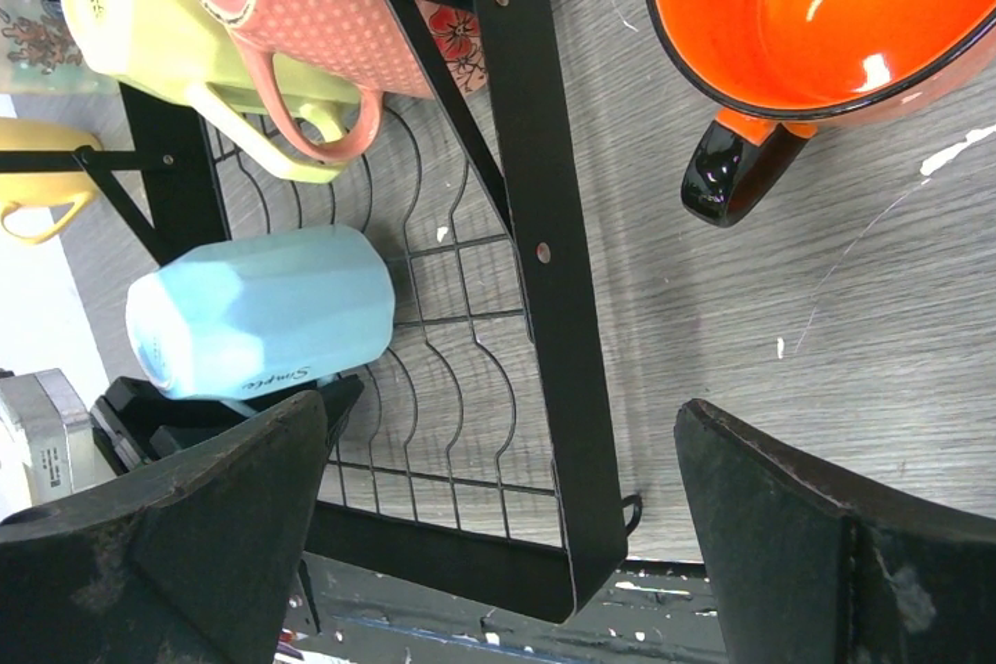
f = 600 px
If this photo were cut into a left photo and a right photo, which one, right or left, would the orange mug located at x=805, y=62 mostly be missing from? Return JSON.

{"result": "left"}

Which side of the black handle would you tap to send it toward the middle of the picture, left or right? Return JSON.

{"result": "right"}

